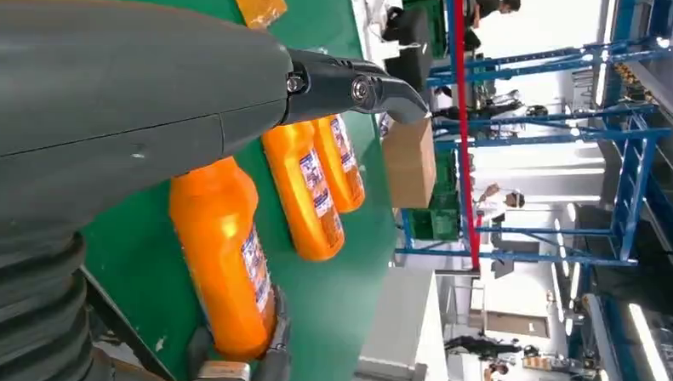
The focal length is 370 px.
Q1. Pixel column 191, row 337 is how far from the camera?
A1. 399 mm.

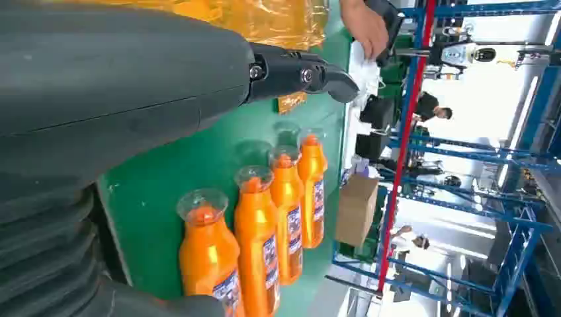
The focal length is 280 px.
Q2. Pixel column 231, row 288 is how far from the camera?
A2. 381 mm.

